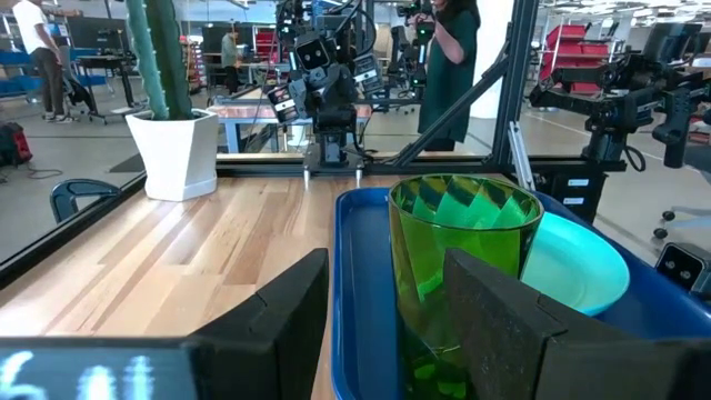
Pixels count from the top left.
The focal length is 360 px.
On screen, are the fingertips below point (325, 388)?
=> no
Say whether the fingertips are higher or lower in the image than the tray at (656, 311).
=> higher
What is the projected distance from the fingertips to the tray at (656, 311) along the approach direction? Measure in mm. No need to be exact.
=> about 203 mm
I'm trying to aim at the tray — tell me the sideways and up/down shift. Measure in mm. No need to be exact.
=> 288 mm right, 169 mm down
